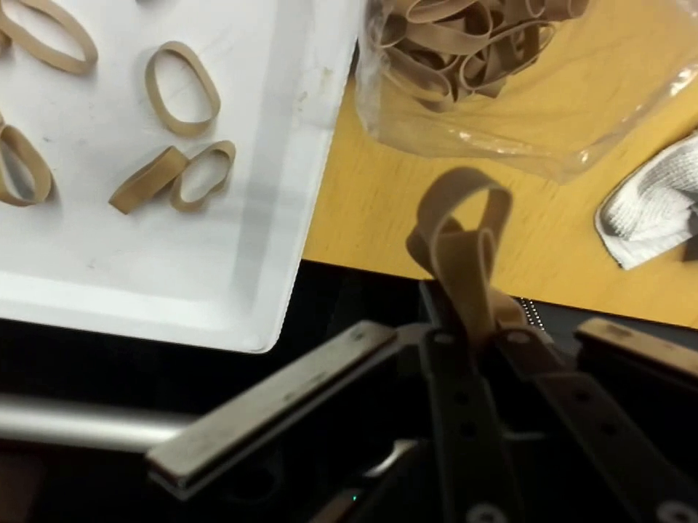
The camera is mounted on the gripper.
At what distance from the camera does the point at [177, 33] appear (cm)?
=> 28.1 centimeters
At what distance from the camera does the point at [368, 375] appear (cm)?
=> 11.2 centimeters
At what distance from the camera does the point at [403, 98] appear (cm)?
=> 31.6 centimeters
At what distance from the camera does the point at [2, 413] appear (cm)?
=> 44.2 centimeters
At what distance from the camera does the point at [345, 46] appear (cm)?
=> 28.2 centimeters
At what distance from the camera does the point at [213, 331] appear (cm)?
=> 41.0 centimeters
